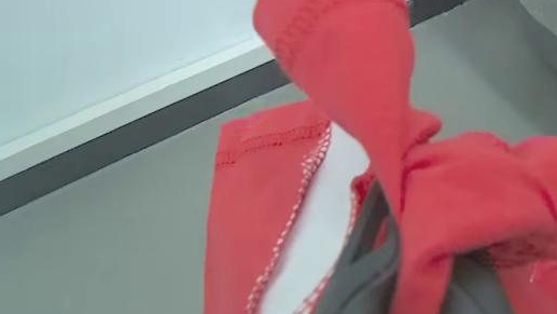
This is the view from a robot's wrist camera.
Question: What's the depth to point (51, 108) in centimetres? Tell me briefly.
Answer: Maybe 50.5 cm.

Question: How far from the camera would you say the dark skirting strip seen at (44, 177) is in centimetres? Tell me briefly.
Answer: 54.5 cm or so.

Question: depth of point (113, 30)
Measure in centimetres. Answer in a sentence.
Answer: Its depth is about 48.2 cm.

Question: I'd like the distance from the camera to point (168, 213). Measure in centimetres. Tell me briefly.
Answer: About 51.9 cm from the camera.

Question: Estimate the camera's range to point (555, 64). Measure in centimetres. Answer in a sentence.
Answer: It's roughly 46.4 cm from the lens.

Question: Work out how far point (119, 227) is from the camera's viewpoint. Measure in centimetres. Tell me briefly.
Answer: Looks like 51.9 cm.

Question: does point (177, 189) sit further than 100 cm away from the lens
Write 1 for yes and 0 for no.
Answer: 0

